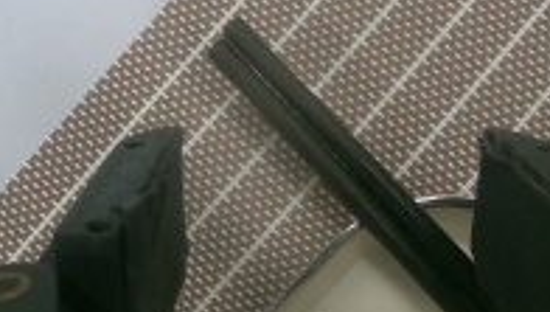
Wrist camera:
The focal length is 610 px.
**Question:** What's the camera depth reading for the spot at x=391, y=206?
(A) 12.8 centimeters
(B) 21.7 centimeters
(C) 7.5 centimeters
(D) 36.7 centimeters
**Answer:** A

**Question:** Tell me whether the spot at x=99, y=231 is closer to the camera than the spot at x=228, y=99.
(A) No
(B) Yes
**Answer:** B

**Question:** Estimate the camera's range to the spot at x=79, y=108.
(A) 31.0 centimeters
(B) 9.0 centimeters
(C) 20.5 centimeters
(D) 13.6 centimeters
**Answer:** D

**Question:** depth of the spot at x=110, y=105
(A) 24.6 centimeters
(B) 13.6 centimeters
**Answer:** B

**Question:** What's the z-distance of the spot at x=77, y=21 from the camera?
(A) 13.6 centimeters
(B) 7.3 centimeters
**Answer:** A

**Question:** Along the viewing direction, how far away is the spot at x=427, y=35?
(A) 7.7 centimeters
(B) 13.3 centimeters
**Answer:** B

